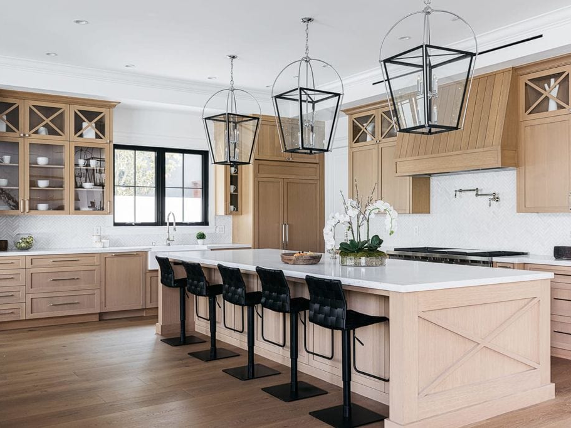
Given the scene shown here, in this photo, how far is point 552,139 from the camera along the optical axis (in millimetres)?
5284

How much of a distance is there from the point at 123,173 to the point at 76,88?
56.0 inches

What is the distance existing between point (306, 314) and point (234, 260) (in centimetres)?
91

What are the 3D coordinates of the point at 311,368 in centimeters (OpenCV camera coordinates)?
(20, 122, 444)

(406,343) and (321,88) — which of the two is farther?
(321,88)

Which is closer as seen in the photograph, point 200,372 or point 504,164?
point 200,372

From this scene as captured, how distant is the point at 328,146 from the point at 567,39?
2288mm

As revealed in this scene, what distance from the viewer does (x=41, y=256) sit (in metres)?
6.51

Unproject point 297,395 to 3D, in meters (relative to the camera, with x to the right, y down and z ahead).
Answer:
(0.08, 1.26, 3.90)

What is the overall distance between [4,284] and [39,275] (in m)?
0.37

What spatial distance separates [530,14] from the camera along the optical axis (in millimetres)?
4771

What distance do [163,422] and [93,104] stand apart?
473 cm

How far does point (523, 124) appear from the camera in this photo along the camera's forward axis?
18.2ft

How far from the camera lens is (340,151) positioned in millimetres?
8389

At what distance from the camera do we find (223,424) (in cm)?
338

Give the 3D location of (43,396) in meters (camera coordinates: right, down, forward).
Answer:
(-1.70, 1.28, 3.98)

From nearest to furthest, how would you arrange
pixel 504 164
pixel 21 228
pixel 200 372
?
pixel 200 372 → pixel 504 164 → pixel 21 228

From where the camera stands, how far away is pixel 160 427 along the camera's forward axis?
11.0 ft

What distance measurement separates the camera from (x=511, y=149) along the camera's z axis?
5.51m

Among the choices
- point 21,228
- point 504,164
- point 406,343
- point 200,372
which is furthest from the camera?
point 21,228

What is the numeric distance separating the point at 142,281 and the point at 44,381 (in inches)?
110

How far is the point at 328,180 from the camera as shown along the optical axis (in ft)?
28.1

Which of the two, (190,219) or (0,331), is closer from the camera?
(0,331)
